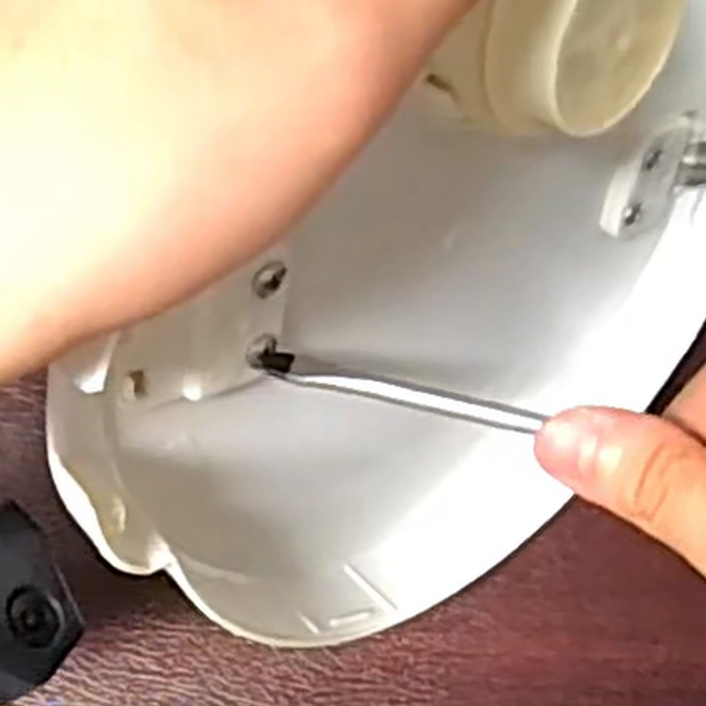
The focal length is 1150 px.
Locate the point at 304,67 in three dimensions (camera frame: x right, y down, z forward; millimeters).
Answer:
(-6, -36, 150)

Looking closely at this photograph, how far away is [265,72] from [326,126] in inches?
0.40

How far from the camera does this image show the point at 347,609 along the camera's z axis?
0.976ft

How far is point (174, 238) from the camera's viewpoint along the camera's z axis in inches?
5.96

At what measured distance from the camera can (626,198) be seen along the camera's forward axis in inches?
12.28

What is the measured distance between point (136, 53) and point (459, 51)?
96 mm

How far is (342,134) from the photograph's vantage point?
0.505ft

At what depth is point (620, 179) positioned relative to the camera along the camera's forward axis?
0.309 metres

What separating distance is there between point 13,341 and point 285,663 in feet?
0.652

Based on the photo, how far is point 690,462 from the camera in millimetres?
203

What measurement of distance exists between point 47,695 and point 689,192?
0.778 feet

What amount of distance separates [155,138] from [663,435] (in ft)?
0.359

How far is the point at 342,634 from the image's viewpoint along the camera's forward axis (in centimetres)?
29.0

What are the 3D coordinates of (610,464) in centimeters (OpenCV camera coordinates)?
(4.8, 2.1, 21.3)

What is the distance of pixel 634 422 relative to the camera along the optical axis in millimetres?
212

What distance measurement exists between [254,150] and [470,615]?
216 mm

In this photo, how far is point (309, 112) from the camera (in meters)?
0.151

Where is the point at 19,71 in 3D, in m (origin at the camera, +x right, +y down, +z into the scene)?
(-0.042, -0.035, 0.149)
